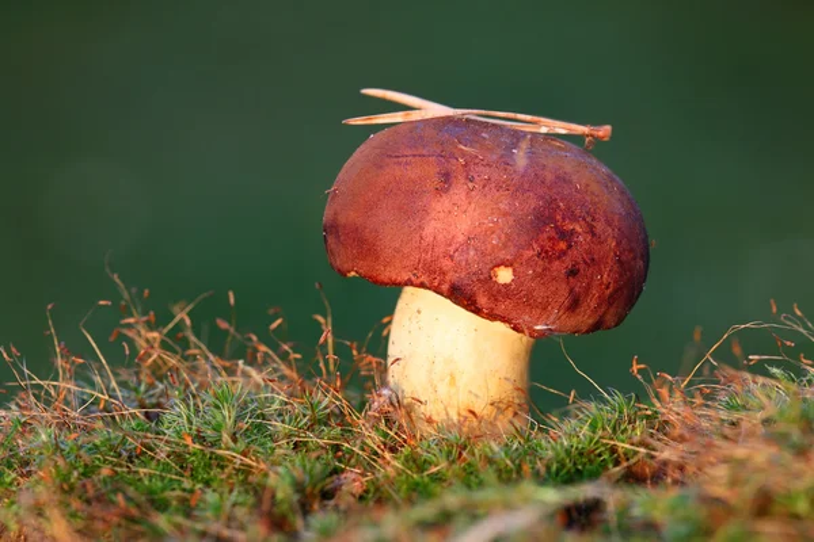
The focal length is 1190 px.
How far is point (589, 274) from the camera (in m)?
0.215
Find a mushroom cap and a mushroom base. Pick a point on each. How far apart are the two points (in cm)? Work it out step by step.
Mushroom cap: pixel (491, 225), depth ≈ 20.9 cm
Mushroom base: pixel (457, 365), depth ≈ 22.9 cm
Offset in the image plane ≈ 2.7 cm
Depth offset = 22.9 - 20.9 = 2.0 cm
Distance = √(offset in the image plane² + depth offset²) = √(2.7² + 2.0²) = 3.4 cm
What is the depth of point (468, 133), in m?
0.221
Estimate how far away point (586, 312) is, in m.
0.218
